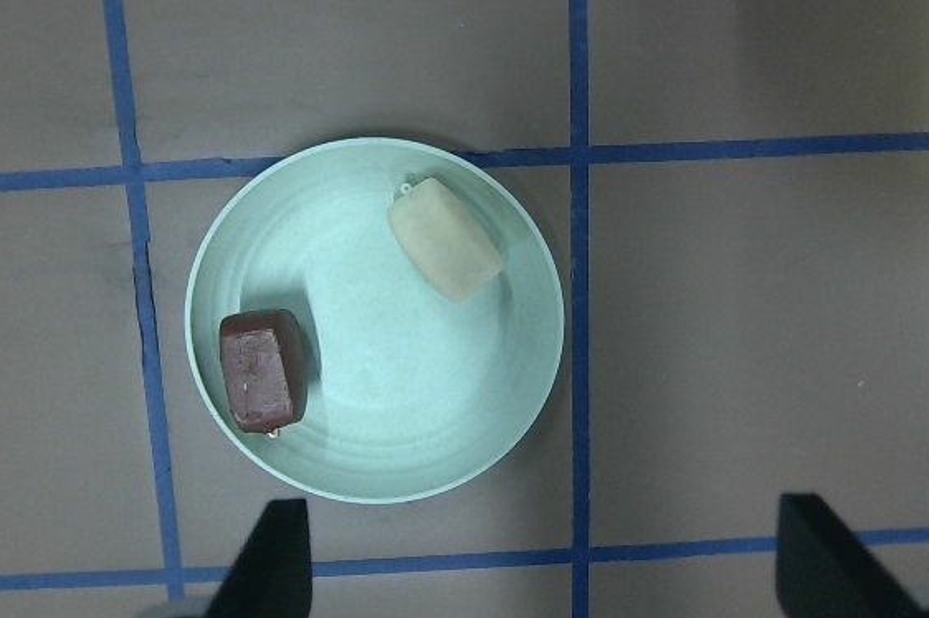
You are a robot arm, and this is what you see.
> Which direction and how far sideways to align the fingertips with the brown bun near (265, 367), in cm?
Estimate: 12 cm left.
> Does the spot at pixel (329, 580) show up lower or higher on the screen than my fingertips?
The spot at pixel (329, 580) is lower in the picture.
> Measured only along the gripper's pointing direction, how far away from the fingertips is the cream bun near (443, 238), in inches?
9 in forward.
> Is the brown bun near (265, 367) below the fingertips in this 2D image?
No.
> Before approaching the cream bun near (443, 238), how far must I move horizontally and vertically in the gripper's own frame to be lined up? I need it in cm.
Move 3 cm left and 3 cm up.
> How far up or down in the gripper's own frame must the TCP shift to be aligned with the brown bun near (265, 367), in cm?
Move 3 cm down.
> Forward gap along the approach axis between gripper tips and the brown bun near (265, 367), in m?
The brown bun near (265, 367) is 0.22 m ahead.
